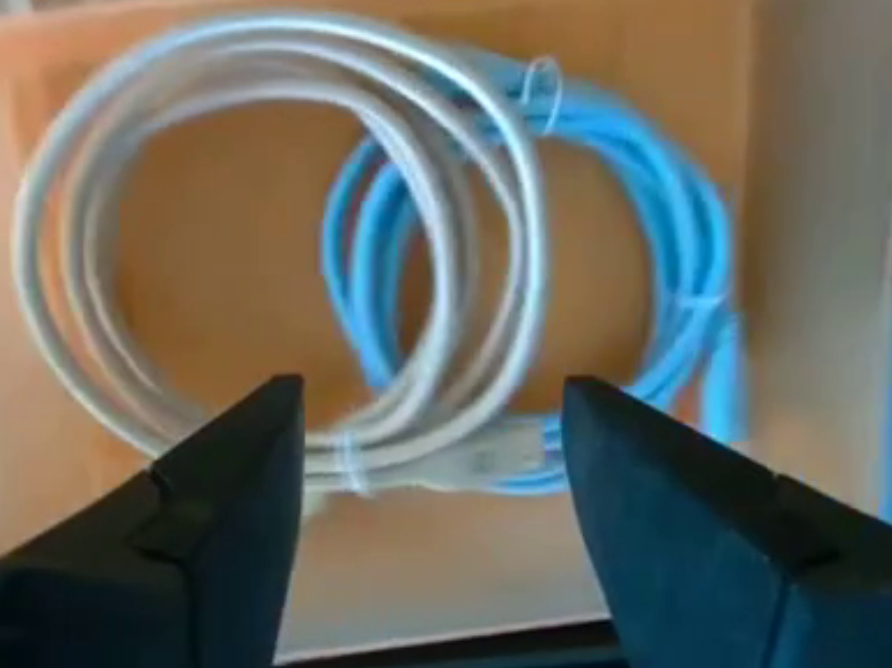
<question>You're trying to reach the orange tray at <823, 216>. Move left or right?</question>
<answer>Right, I think.</answer>
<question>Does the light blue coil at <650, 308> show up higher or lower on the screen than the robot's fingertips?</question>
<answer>The light blue coil at <650, 308> is higher in the picture.</answer>
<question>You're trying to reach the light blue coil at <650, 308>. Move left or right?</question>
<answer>Right, I think.</answer>
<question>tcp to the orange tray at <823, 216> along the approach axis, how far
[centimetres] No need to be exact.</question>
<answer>11 cm.</answer>
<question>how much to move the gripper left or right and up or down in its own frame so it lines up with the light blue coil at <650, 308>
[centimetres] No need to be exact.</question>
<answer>Go 9 cm to the right and 4 cm down.</answer>
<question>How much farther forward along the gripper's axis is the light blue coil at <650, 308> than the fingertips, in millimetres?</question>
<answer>141 mm from the fingertips.</answer>
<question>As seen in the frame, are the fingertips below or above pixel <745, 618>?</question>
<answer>The fingertips appear above pixel <745, 618> in the frame.</answer>
